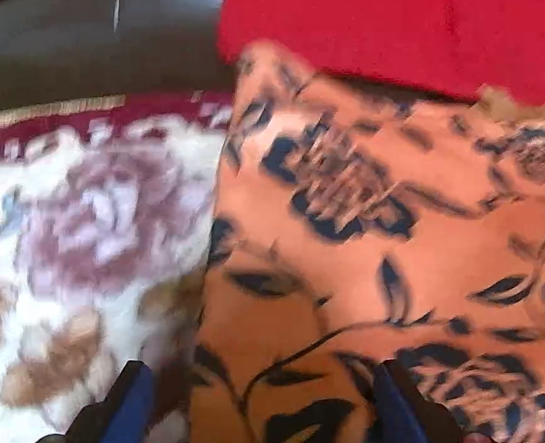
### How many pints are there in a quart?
There are two pints in a quart.

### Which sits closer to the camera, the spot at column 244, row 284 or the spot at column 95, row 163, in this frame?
spot at column 244, row 284

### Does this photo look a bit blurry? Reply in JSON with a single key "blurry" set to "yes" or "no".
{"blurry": "yes"}

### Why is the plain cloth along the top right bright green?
It's red, not green.

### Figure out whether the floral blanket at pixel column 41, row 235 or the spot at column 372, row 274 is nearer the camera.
spot at column 372, row 274

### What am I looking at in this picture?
An orange fabric item with dark flowers and leaves sits beside a pale floral fabric, with a plain red cloth and a dark brown surface behind them.

